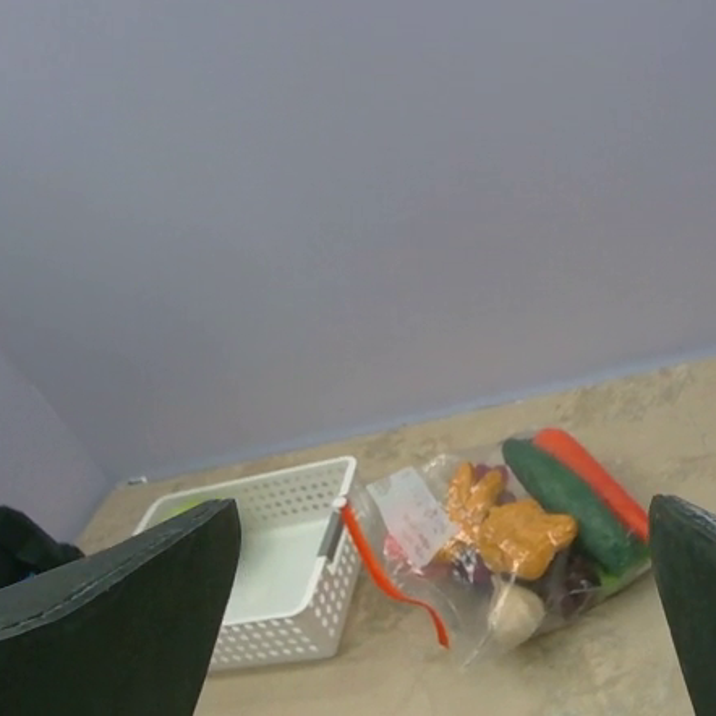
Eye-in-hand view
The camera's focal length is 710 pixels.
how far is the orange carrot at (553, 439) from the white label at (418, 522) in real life ~15.4 cm.
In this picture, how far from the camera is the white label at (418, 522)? ~64.0 cm.
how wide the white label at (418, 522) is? ~5.1 cm.
